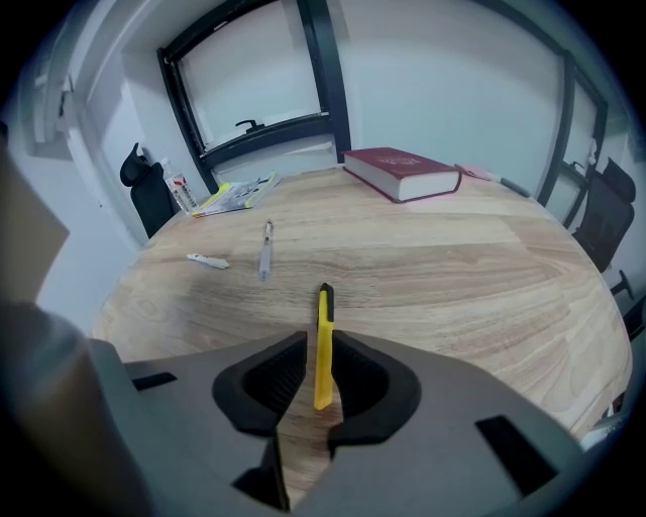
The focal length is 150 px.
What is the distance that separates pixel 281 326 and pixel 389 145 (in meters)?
0.94

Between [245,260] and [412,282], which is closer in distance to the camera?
[412,282]

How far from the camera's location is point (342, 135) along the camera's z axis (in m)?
0.62

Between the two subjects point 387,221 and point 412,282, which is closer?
point 412,282

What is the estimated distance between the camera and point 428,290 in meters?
0.13

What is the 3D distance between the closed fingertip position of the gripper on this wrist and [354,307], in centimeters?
4.8

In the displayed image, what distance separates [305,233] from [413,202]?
202 millimetres

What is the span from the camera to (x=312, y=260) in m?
0.19

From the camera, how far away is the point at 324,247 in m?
0.20

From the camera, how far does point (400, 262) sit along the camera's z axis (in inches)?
6.30

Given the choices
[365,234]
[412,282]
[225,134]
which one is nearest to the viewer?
[412,282]

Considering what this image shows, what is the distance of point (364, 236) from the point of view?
0.658ft

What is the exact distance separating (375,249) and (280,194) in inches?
11.82

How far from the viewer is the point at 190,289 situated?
18.9 centimetres

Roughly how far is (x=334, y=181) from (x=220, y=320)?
38.0cm

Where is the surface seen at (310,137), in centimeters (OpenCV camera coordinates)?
(-5.6, -63.1, 69.8)

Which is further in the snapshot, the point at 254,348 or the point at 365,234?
the point at 365,234

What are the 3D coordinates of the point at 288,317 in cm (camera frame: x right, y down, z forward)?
(-3.2, 6.0, 13.9)

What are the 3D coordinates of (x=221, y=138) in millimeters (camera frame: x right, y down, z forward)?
(-628, -738, 720)

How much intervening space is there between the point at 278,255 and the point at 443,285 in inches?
7.90

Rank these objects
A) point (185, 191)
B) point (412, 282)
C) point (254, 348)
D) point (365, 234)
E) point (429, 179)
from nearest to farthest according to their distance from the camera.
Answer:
point (254, 348) → point (412, 282) → point (365, 234) → point (429, 179) → point (185, 191)

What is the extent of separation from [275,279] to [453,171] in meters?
0.38

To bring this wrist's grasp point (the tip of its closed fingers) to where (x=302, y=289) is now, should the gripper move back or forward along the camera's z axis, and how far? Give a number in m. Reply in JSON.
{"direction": "forward", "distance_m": 0.053}

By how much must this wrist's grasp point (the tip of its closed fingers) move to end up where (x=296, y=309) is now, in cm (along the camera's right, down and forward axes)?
(-1.7, 0.0, 3.7)

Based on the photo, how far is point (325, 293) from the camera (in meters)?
0.14

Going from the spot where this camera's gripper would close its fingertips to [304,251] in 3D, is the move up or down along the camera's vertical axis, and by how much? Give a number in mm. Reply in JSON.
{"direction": "up", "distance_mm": 57}

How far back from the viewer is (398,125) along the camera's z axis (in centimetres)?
58.9
